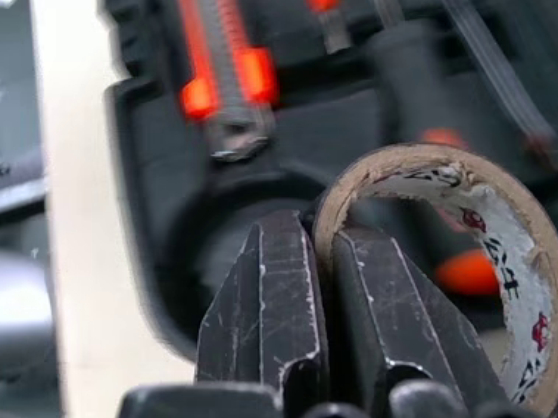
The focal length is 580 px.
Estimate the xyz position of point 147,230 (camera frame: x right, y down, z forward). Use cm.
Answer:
(-3.8, 0.6, 17.0)

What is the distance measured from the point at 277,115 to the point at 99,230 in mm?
73

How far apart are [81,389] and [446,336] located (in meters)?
0.14

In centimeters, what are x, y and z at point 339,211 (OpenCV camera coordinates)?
(1.0, 0.0, 9.2)

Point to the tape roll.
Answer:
(471, 258)

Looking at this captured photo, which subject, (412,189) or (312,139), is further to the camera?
(312,139)

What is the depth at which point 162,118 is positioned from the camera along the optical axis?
0.634 feet

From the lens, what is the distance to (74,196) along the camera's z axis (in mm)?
211

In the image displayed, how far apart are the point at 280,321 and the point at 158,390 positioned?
0.02 m

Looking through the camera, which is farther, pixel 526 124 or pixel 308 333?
pixel 526 124

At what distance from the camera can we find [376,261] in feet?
0.25

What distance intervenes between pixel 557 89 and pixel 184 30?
0.13m

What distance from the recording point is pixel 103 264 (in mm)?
195

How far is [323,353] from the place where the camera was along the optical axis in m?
0.06

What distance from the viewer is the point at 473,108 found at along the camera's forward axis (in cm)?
18.6

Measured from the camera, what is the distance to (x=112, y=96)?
0.19 meters

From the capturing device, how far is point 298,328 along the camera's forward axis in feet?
0.21

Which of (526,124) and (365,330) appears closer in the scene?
(365,330)
